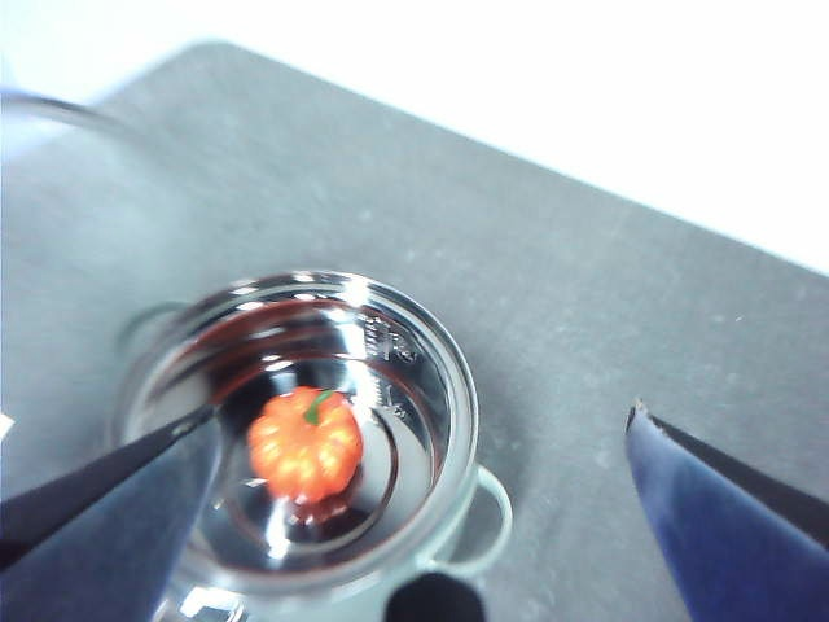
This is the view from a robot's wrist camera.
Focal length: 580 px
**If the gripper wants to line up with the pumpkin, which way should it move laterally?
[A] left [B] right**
A

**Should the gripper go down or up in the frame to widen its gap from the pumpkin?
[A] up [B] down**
A

